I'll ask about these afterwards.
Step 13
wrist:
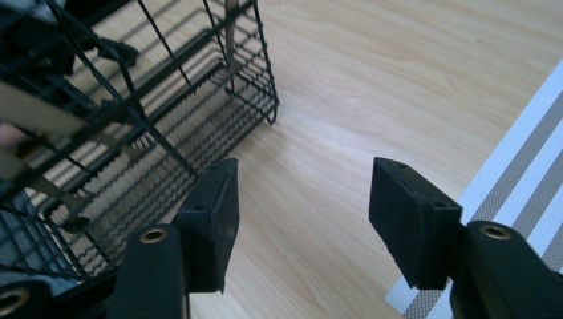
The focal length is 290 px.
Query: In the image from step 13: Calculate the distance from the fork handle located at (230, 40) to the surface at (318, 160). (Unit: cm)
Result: 12.3 centimeters
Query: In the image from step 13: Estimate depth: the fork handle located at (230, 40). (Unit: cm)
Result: 23.5 centimeters
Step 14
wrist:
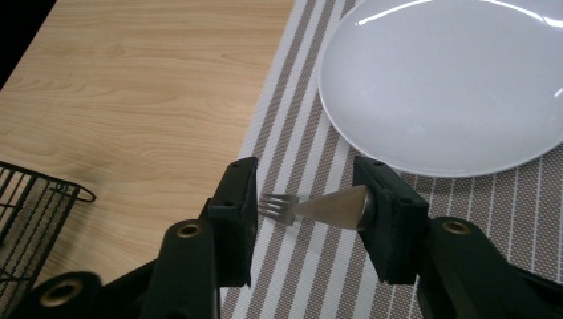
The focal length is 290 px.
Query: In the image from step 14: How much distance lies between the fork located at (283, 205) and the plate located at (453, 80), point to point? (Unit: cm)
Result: 17.9 centimeters
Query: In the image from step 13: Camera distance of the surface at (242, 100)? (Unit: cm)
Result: 29.2 centimeters
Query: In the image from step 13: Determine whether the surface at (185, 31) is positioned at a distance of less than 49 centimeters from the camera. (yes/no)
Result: yes
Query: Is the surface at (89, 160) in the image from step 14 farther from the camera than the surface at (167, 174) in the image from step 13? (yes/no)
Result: yes
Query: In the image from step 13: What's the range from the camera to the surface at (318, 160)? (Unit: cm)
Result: 25.2 centimeters
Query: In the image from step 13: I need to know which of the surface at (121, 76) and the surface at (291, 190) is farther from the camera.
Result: the surface at (121, 76)
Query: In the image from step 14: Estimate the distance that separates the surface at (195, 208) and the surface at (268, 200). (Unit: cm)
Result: 7.7 centimeters
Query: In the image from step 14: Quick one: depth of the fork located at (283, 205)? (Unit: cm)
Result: 25.4 centimeters
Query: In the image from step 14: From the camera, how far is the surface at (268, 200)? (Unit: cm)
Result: 26.0 centimeters
